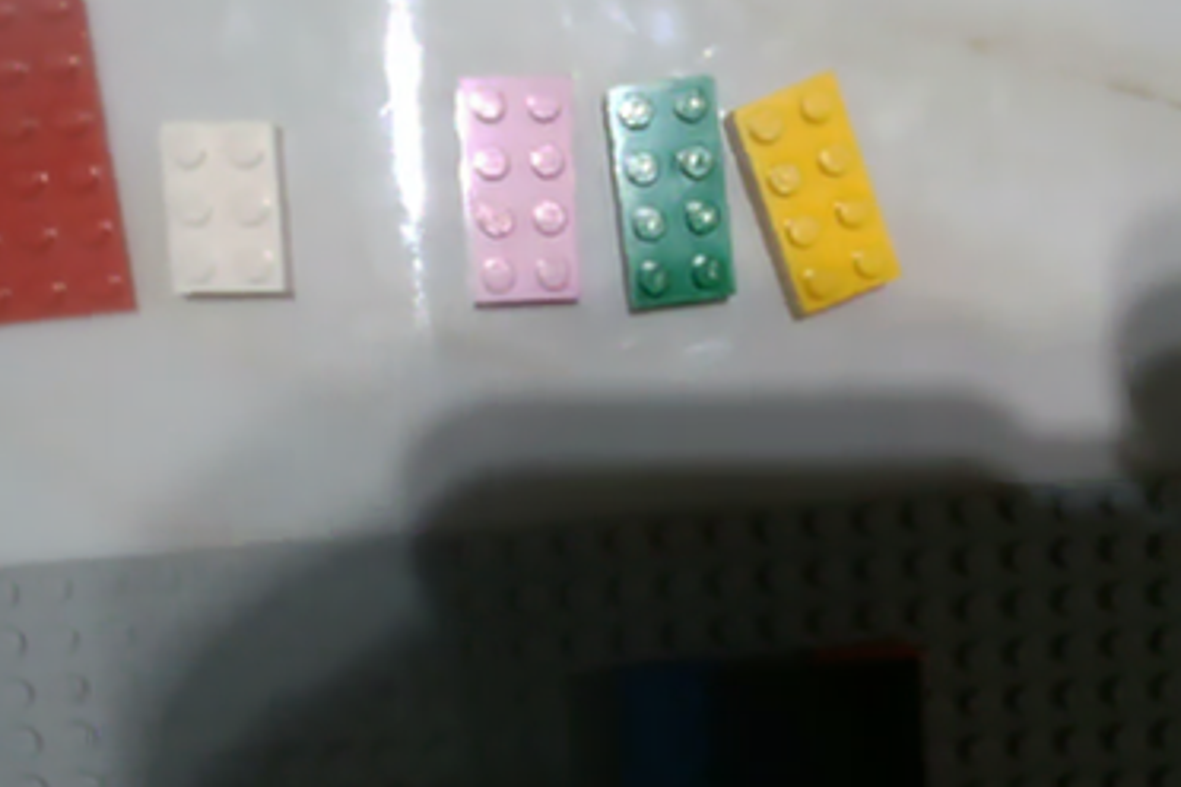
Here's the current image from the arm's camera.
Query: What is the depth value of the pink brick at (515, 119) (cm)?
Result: 21.1 centimeters or so.
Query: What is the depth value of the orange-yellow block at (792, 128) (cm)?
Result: 21.4 centimeters or so.
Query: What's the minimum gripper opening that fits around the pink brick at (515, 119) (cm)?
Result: Somewhere near 1.6 centimeters.
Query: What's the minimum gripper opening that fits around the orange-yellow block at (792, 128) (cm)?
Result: 1.7 centimeters wide.
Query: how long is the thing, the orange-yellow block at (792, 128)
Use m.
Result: 0.032 meters or so.
